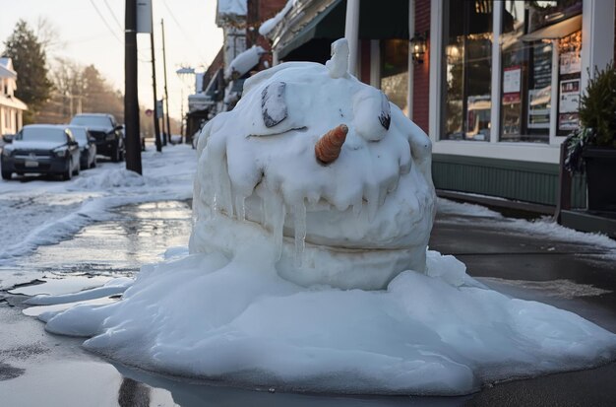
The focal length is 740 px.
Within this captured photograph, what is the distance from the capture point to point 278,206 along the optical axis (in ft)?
12.4

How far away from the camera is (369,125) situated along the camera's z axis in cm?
384

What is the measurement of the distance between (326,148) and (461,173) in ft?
30.2

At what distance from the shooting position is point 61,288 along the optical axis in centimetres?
501

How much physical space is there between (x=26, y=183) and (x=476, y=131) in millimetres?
10527

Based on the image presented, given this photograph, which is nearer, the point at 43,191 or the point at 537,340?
the point at 537,340

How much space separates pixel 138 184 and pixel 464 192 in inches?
255

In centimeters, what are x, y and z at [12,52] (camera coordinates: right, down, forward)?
(-3128, -1593, 7838)

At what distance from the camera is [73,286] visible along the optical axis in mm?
5078

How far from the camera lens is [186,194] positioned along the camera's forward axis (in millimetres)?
12461

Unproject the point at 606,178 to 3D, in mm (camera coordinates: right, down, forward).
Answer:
(3110, -256, 7715)

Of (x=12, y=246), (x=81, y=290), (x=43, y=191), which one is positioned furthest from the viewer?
(x=43, y=191)

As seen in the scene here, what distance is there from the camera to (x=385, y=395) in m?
3.06

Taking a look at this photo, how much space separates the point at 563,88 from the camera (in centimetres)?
971

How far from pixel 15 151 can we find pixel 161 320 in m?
16.2

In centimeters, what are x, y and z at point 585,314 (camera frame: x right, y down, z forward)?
(166, 66, 443)

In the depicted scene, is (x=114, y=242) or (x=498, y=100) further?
(x=498, y=100)

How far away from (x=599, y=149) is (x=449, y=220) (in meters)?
2.31

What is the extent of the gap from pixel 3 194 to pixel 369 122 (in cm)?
1151

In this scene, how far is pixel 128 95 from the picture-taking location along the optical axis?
1562 cm

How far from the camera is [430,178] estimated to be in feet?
14.1

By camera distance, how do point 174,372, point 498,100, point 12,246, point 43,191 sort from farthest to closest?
point 43,191 > point 498,100 > point 12,246 > point 174,372

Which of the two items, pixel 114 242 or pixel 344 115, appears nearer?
pixel 344 115
